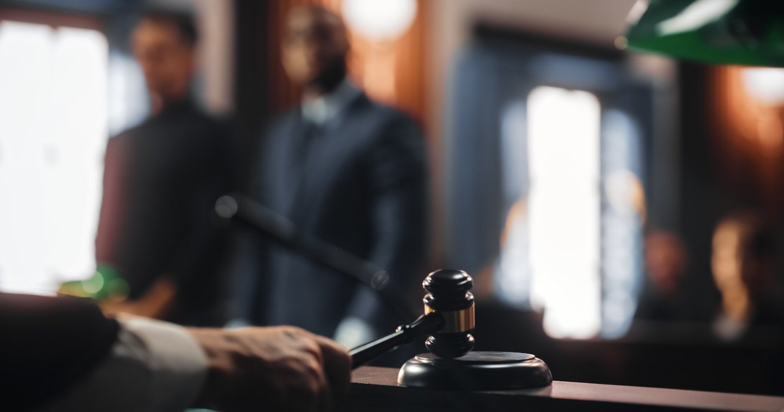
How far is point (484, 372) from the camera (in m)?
0.76
